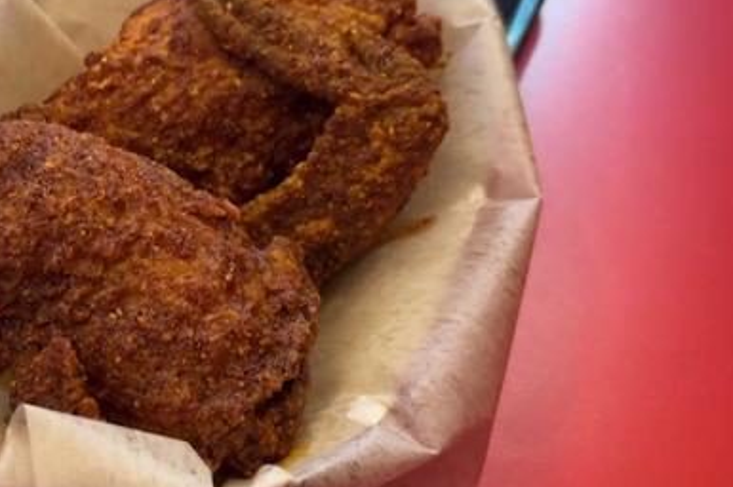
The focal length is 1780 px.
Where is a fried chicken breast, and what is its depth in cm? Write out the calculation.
Location: (263, 101)
Edge pixels: (19, 109), (442, 120)
Apparent size = √((442 - 19)² + (120 - 109)²) = 423 px
Real size ≈ 12.2 cm
Distance from the camera = focal length · real size / apparent size = 1780 · 12.2 / 423 = 51.3 cm
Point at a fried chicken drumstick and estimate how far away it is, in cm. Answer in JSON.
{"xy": [37, 282], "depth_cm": 46.3}
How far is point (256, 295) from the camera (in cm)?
46.4
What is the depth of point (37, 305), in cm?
46.5
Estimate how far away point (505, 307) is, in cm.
47.7
